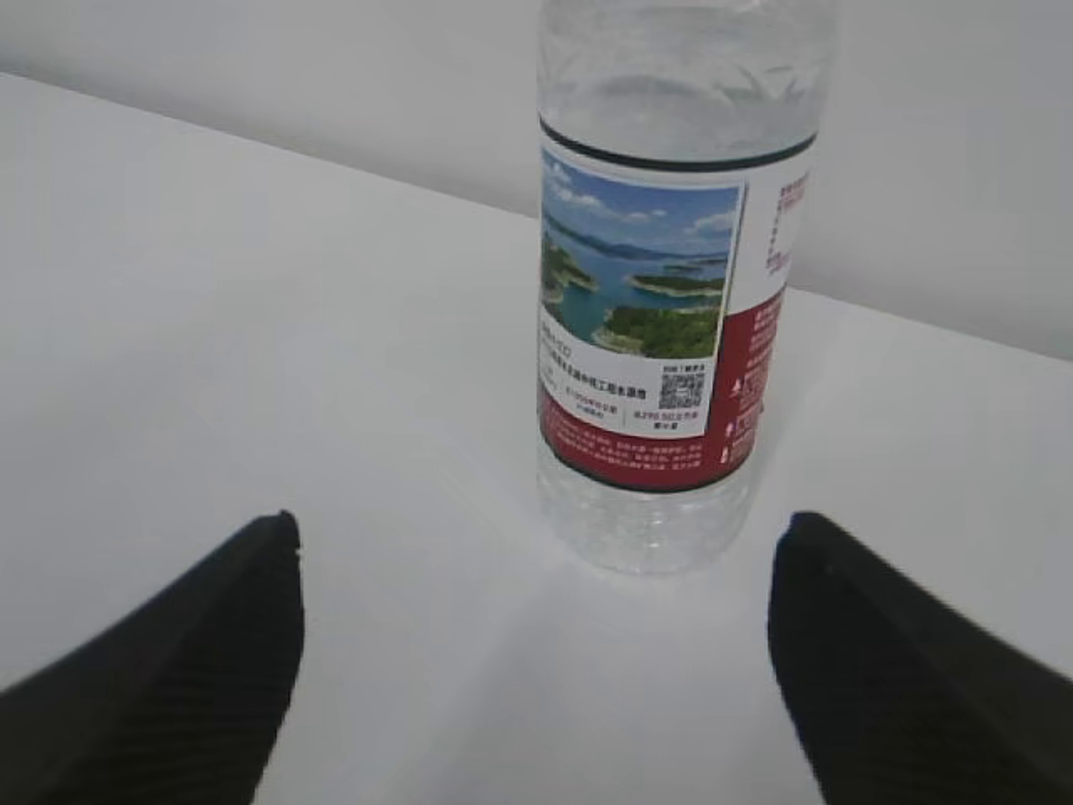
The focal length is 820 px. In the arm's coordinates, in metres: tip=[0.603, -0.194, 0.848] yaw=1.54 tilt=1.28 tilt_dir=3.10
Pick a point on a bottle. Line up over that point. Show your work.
Bottle: pixel (671, 302)
Where the gripper would land: below the picture
Gap right in the picture ≈ 0.033 m
Gap up in the picture ≈ 0.071 m
Picture right, in the arm's axes = (cos(yaw), sin(yaw)) = (cos(1.54), sin(1.54)) = (0.031, 1.000)
Picture up, in the arm's axes = (-sin(yaw), cos(yaw)) = (-1.000, 0.031)
Move = gap right × picture right + gap up × picture up = 0.033 × (0.031, 1.000) + 0.071 × (-1.000, 0.031) = (-0.070, 0.035) m
Goal = tip + move = (0.603, -0.194) + (-0.070, 0.035) = (0.533, -0.159) m
Length of the move = √((-0.070)² + 0.035²) = 0.078 m
Already lined up (within 0.02 m)? 0.078 ≥ 0.02, so no
